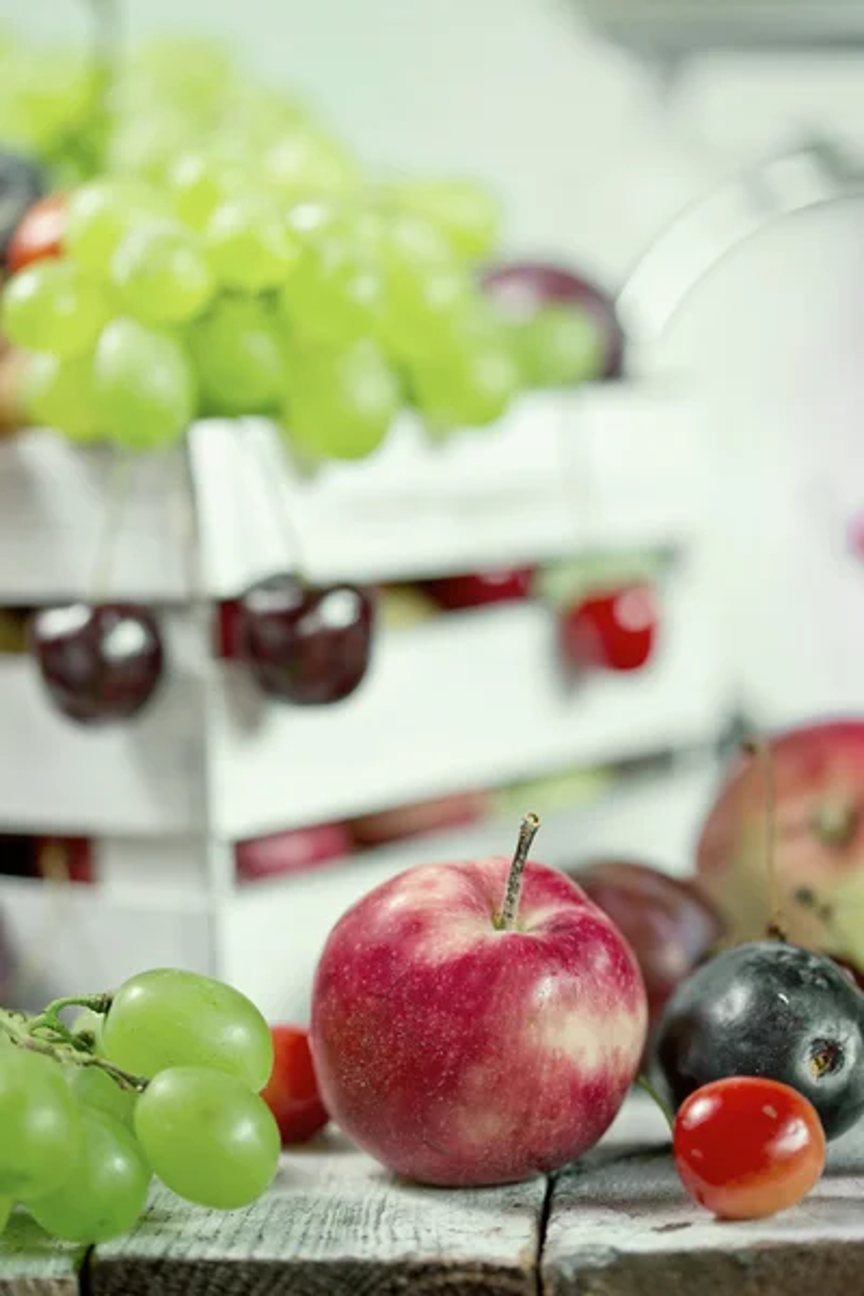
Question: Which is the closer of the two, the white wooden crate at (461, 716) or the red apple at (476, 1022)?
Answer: The red apple.

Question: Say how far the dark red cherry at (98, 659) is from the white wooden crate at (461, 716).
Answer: 11.8 centimeters.

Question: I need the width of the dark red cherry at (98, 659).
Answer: 2.4 centimeters.

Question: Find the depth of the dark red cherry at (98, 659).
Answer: 58.7 centimeters.

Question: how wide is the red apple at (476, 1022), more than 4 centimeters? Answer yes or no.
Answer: Yes.

